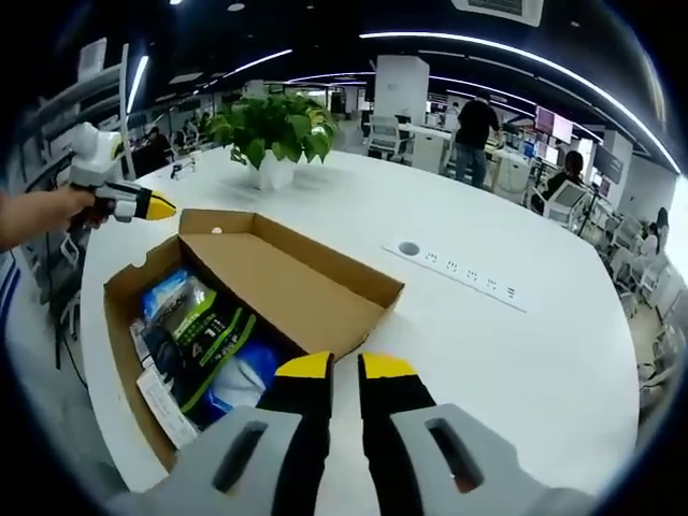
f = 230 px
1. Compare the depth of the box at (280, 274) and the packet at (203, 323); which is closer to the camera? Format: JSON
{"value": "packet"}
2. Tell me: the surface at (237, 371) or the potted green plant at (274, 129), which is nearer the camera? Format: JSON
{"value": "surface at (237, 371)"}
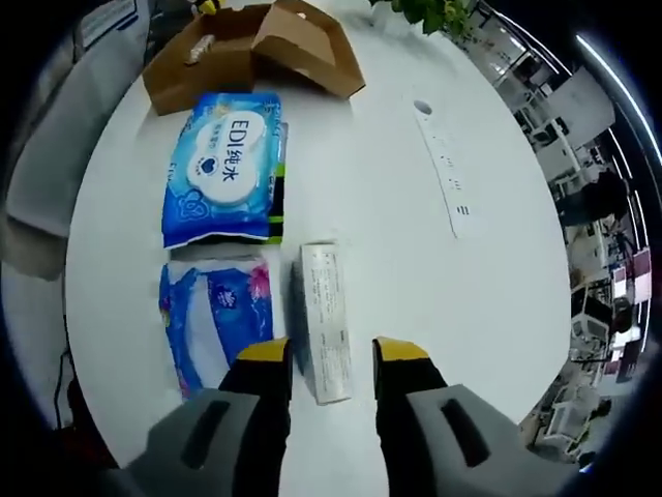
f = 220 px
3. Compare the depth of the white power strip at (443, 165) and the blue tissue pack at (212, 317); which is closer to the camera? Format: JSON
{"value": "blue tissue pack"}
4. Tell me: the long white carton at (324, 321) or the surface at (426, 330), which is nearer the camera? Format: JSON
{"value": "long white carton at (324, 321)"}
